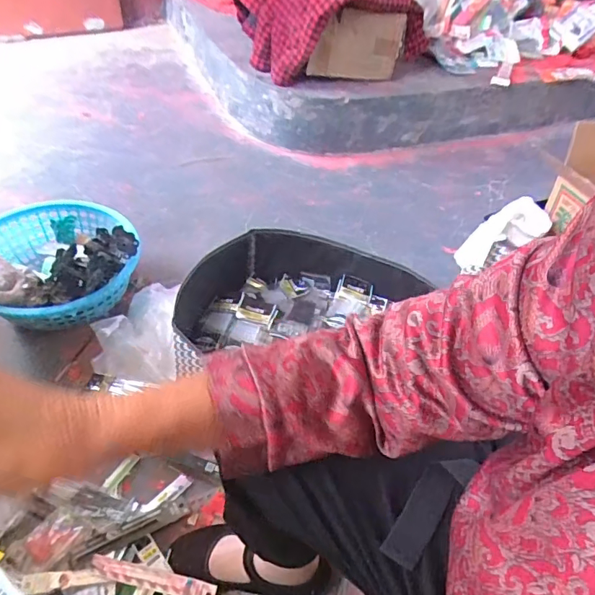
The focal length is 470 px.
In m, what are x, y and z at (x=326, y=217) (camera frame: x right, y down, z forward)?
(0.079, -0.212, 1.278)

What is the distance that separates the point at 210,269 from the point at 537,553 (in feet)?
2.549

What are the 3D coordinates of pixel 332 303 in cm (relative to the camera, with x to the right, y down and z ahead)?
(7.0, 1.5, 93.6)

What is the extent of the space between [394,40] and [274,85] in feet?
1.395

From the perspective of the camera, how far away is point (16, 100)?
5.472 feet

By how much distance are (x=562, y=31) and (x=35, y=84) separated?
2070 mm

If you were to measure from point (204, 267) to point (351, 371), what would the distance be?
64.4cm

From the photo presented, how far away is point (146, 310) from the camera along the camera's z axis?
94.8 cm

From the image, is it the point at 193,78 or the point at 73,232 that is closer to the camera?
the point at 73,232

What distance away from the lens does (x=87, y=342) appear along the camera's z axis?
3.066ft

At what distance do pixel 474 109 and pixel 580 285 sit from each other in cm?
164.8

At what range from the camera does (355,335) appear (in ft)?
1.024

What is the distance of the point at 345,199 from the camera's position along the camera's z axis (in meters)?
1.351

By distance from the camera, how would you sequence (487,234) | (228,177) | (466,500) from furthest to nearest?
(228,177)
(487,234)
(466,500)

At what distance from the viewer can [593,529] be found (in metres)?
0.174

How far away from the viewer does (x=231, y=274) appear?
0.942 m

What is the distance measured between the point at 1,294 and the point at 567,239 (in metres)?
0.924

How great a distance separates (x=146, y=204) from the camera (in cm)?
125.2

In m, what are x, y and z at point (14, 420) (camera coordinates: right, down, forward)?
(-0.124, 0.055, 0.210)

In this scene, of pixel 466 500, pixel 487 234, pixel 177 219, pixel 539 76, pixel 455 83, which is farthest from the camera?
pixel 539 76

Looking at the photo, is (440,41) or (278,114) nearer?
(278,114)

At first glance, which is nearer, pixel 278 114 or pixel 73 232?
pixel 73 232

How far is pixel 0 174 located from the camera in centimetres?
133.1
